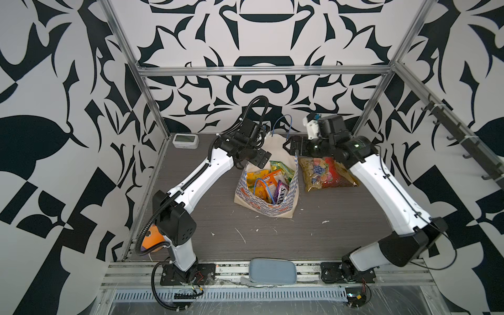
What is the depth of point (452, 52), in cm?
70.5
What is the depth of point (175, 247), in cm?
52.7
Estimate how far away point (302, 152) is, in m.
0.64
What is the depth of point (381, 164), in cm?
47.4
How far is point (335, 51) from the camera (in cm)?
90.5
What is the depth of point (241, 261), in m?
0.80
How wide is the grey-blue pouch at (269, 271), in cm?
9.4
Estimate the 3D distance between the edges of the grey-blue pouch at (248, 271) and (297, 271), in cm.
18.3
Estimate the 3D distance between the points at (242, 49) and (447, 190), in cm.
95.3
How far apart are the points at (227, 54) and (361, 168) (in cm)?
76.0
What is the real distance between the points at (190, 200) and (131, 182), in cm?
65.0
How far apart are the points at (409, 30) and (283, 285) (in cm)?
112.8
